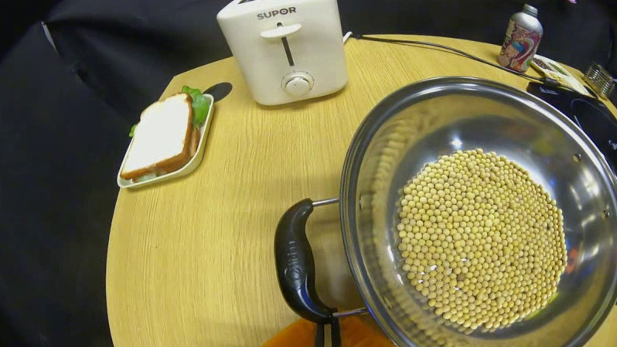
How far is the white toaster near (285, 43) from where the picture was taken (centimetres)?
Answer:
~22.6 centimetres
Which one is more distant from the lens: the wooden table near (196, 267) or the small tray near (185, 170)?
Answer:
the small tray
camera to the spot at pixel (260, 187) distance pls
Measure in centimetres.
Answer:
~24.6 centimetres
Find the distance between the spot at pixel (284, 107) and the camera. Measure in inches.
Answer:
~12.4 inches
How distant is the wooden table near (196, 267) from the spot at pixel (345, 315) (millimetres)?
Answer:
~158 millimetres
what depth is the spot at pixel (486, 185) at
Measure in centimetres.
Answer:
~18.9 centimetres
